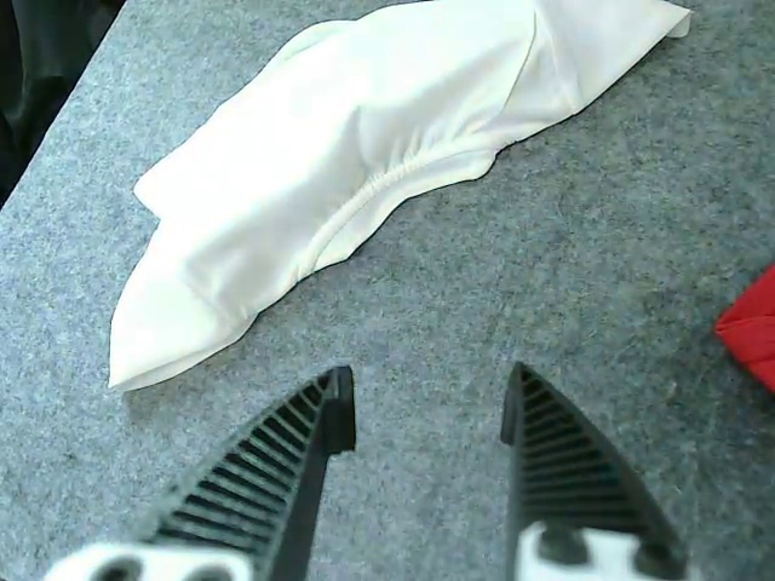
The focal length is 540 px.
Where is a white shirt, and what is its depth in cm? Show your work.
Location: (363, 145)
Endpoints: (293, 38), (403, 203)
Span in pixels = √((403 − 293)² + (203 − 38)²) = 198 px
True span ≈ 11.7 cm
Depth = focal length × true span ÷ span in pixels = 540 × 11.7 ÷ 198 = 31.9 cm
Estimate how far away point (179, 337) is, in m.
0.312
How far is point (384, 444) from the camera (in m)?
0.297
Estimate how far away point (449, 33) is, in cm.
31.1
